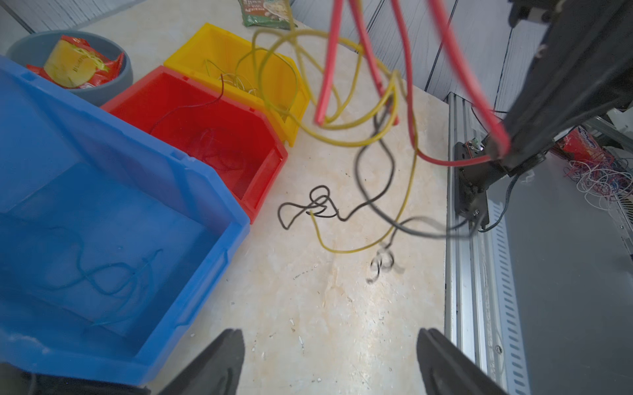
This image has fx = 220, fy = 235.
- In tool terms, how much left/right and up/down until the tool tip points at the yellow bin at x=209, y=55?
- 17.8 cm to the left, 13.3 cm up
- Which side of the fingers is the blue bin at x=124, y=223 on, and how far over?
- 22.7 cm to the left
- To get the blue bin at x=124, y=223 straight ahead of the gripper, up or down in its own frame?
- down
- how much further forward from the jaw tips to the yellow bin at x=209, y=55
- roughly 34.7 cm
